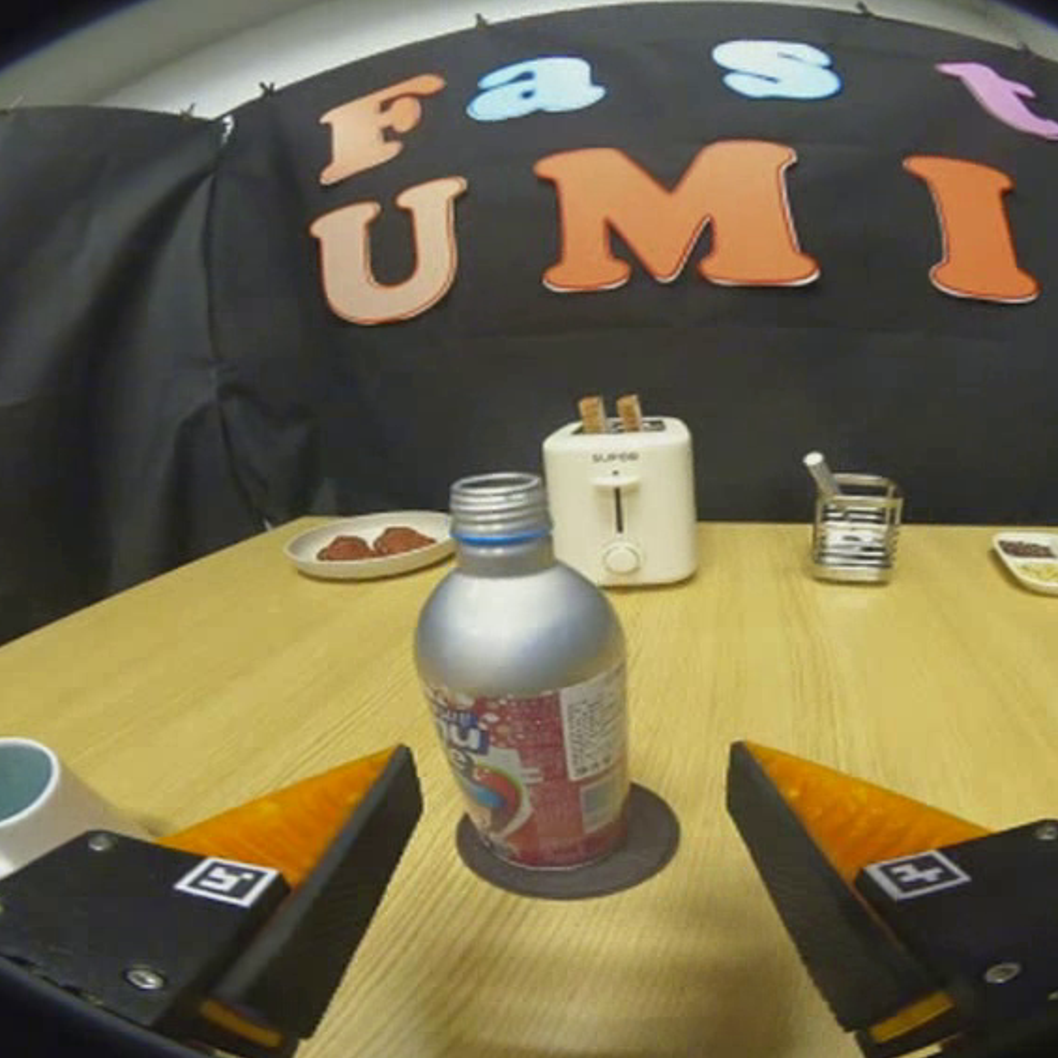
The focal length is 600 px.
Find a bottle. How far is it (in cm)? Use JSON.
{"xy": [523, 680], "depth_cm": 18.6}
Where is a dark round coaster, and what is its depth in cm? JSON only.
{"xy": [648, 843], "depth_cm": 25.0}
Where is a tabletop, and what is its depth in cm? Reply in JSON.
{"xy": [1025, 729], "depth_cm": 27.6}
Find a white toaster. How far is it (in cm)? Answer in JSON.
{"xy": [620, 499], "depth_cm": 57.4}
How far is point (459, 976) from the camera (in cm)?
16.9
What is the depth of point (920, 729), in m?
0.31
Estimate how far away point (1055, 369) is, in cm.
61.0
